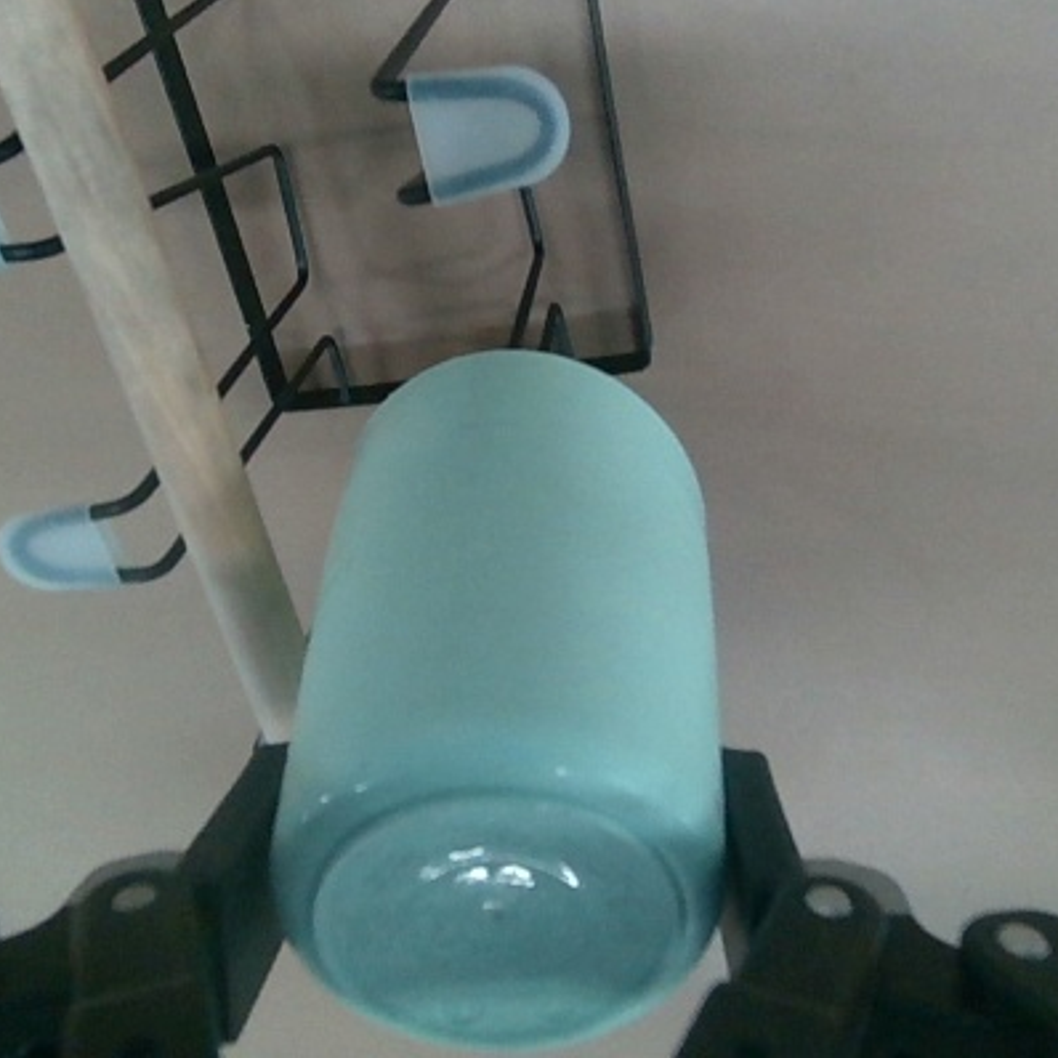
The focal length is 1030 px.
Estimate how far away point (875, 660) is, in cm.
40.0
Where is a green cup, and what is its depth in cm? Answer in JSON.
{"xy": [503, 687], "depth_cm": 12.8}
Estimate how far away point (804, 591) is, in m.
0.387
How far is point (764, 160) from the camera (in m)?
0.311
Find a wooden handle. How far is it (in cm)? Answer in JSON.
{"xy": [99, 232], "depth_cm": 16.6}
